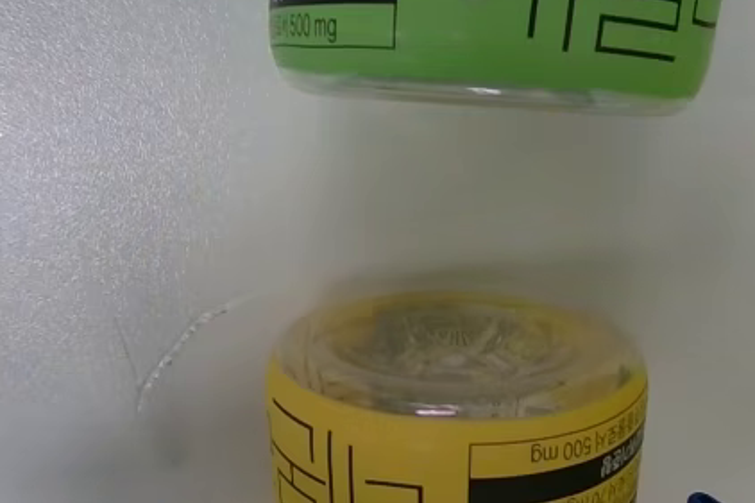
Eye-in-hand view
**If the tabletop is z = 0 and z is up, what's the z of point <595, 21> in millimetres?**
Its height is 64 millimeters.

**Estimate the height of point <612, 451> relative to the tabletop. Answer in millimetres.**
It's 61 millimeters up.

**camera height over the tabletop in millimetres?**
The camera is at 140 millimeters.

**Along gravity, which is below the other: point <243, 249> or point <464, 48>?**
Point <243, 249> is lower.

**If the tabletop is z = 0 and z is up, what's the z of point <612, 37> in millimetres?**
It's 64 millimeters up.

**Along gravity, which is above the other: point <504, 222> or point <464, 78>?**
It's point <464, 78>.

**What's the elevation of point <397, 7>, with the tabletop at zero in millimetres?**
It's 58 millimeters up.

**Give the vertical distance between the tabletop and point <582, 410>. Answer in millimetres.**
It's 62 millimeters up.

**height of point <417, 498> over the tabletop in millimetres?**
Its height is 62 millimeters.

